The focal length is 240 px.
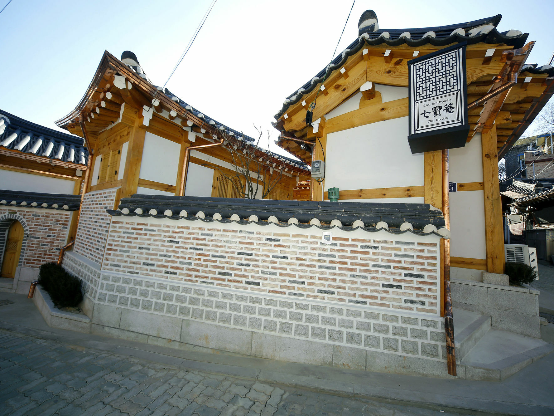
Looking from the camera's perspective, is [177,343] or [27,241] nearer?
[177,343]

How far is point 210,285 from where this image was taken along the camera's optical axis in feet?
13.1

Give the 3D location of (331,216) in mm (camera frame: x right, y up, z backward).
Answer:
(792, -121, -3513)

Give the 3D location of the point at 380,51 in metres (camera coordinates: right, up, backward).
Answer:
(1.96, 2.93, -4.55)

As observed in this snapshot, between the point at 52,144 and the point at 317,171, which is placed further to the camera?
the point at 52,144

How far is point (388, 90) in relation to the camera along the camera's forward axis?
16.1 ft

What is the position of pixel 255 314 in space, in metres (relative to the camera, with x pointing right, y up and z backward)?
(-0.33, -1.64, -3.71)

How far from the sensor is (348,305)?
341 cm

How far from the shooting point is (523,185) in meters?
15.5

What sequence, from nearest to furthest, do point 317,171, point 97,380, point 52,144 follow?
1. point 97,380
2. point 317,171
3. point 52,144

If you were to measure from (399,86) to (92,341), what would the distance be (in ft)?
23.9

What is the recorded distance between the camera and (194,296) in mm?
4010

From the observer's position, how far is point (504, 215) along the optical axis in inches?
757

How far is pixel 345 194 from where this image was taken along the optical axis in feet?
16.6

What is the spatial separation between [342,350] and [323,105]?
4850mm

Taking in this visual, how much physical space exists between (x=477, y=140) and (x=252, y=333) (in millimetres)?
6713

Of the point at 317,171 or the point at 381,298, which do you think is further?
the point at 317,171

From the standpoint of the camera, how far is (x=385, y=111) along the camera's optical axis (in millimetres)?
4828

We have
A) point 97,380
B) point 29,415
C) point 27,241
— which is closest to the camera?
point 29,415

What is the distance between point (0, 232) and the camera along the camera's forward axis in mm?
7773

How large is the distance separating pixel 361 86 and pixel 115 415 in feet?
20.4

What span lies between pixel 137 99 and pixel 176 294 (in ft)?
14.4

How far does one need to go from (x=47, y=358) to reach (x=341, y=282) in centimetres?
461
